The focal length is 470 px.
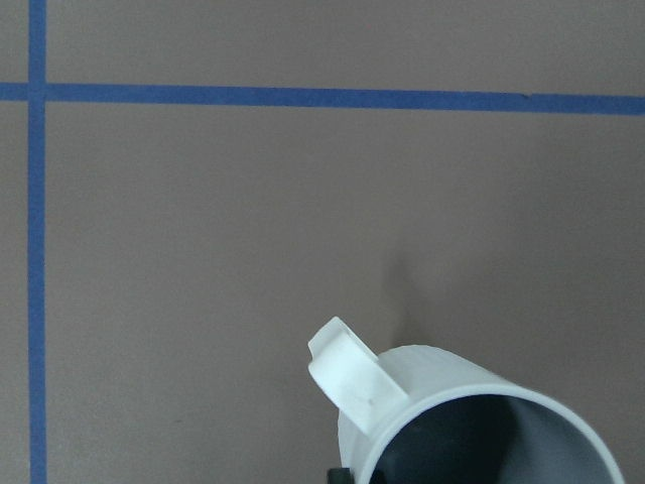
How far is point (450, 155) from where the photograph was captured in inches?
9.90

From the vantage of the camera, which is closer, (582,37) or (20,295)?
(582,37)

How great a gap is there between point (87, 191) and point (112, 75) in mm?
66

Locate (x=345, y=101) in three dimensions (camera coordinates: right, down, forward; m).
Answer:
(0.012, -0.077, 0.252)

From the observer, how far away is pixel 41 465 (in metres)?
0.273

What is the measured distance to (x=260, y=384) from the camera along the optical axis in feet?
0.867

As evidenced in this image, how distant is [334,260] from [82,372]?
0.159 m

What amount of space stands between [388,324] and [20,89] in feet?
0.798

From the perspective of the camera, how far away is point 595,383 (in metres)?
0.255

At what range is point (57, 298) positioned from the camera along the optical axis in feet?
0.877

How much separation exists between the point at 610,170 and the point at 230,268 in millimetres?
211

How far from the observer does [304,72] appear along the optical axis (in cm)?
25.3

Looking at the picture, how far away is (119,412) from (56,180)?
137mm

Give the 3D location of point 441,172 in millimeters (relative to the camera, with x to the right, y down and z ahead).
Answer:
(64, -39, 252)

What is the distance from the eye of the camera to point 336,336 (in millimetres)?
186

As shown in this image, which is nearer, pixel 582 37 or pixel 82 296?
pixel 582 37

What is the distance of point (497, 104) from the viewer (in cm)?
24.9

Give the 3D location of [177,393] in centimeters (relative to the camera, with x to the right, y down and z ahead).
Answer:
(-8.3, 8.5, 26.7)

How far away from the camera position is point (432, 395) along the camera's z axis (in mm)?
180

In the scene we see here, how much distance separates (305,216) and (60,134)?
0.144 m
